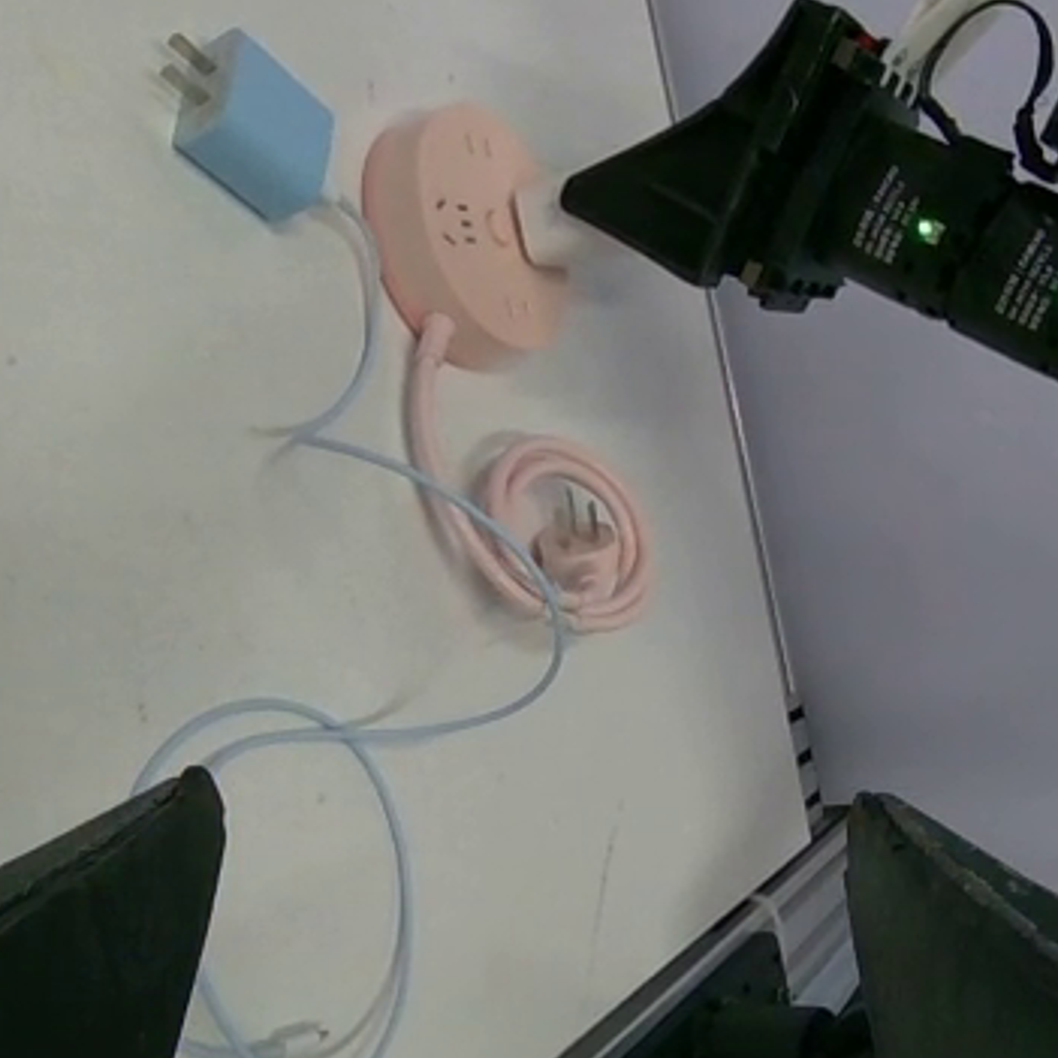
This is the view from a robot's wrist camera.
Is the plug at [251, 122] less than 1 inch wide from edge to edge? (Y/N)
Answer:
N
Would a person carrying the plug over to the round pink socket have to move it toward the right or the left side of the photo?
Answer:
right
